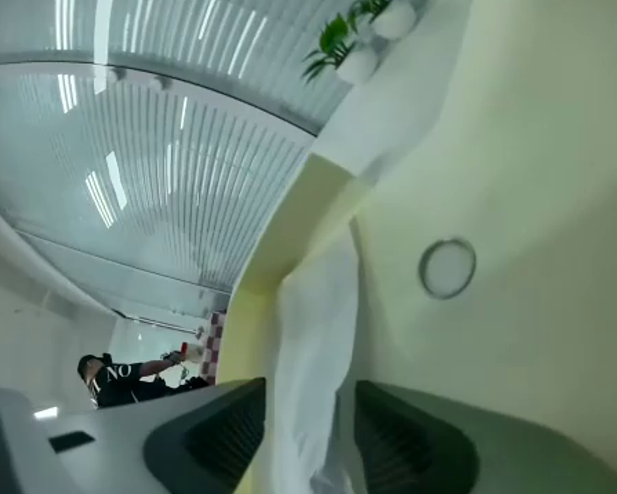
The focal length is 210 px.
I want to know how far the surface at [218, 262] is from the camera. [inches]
Approximately 37.9 inches.

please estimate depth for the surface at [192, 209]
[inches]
The camera is 25.9 inches from the surface at [192, 209].

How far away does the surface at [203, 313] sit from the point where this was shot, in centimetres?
Close to 185.9 centimetres.

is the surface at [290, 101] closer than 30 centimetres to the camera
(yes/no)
No.

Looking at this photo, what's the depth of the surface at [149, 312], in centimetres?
It's roughly 226.2 centimetres from the lens.

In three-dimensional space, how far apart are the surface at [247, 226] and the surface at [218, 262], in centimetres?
About 35.2 centimetres.

